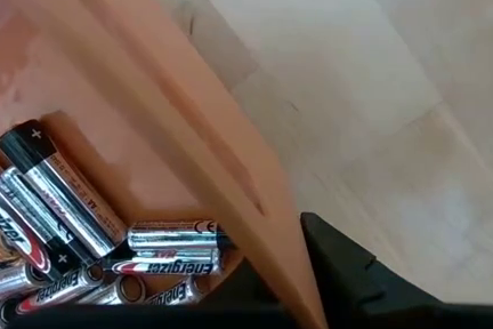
- the battery at 58,183 longest dimension: 2.2 inches
- the battery at 58,183 observed depth: 5.2 inches
